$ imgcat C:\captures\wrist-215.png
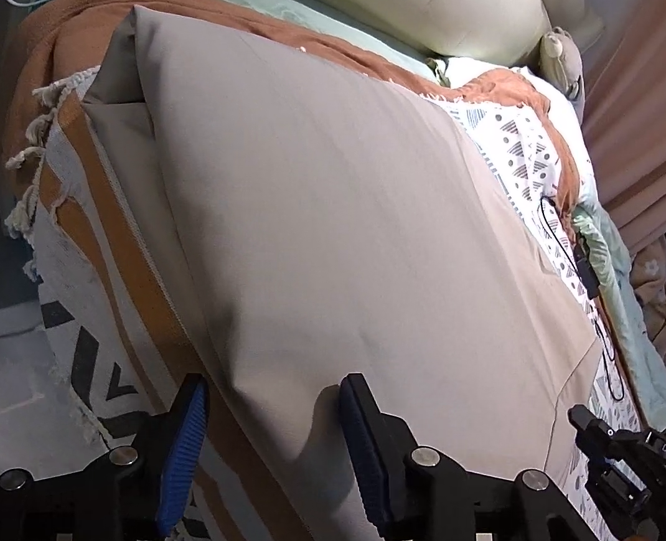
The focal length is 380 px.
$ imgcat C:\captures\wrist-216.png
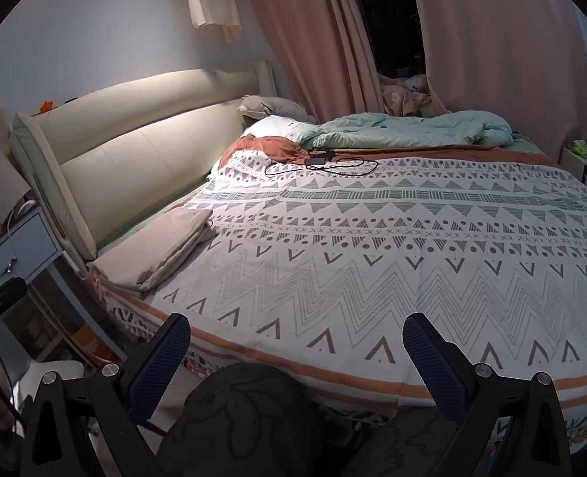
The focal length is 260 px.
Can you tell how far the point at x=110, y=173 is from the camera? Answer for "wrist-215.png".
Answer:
0.139m
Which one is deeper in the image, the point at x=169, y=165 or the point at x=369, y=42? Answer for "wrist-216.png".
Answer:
The point at x=369, y=42
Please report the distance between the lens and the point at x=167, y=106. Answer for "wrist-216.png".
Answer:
1.091m
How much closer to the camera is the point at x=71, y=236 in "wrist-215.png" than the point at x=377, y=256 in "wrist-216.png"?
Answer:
0.231m
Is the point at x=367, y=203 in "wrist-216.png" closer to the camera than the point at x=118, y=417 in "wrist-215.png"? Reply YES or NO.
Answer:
NO
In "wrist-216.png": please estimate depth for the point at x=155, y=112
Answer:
1.040m
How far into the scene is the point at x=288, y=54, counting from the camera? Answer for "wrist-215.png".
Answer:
0.187m
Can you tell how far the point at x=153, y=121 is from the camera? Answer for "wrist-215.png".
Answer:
0.122m
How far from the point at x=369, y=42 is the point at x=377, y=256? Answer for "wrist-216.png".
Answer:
1.679m
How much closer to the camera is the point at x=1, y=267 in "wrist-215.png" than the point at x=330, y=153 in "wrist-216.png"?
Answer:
0.672m
